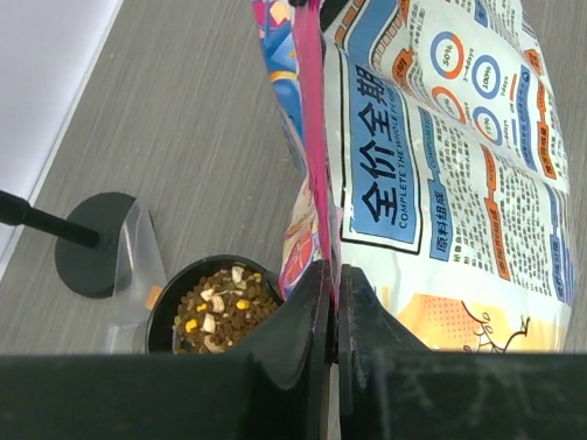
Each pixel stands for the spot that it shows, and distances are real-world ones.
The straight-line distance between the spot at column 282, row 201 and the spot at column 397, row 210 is 309 millimetres.
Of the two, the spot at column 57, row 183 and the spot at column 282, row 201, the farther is the spot at column 57, row 183.
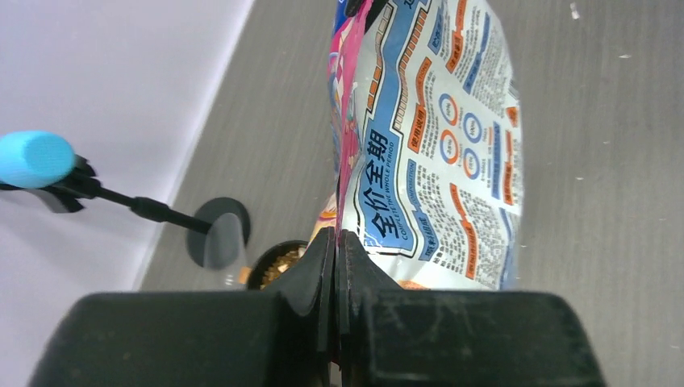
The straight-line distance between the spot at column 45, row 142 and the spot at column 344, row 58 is 243 millimetres.
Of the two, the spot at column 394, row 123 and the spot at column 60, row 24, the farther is the spot at column 60, row 24.
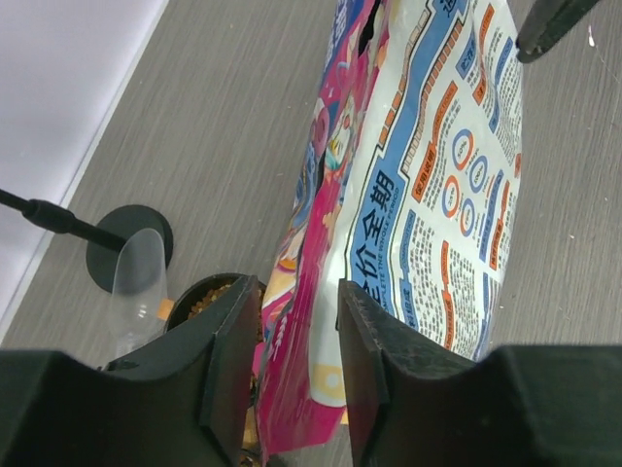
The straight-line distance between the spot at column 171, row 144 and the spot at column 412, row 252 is 414 millimetres.
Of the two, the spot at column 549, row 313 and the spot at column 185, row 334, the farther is the spot at column 549, row 313.
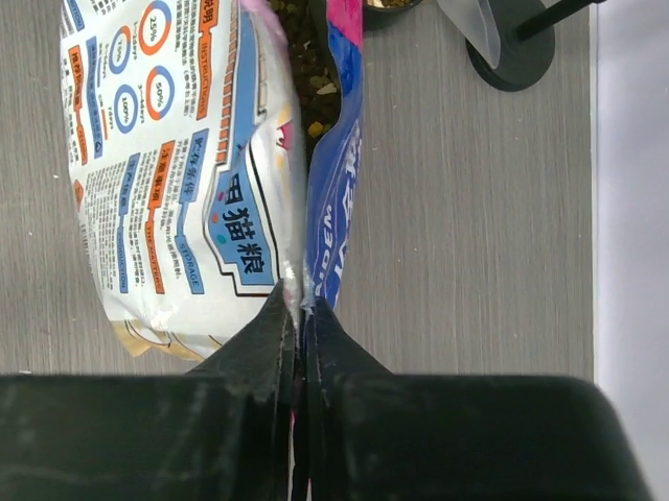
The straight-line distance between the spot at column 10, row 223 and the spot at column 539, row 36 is 547 millimetres.
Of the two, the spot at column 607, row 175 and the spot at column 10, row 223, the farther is the spot at column 607, row 175.
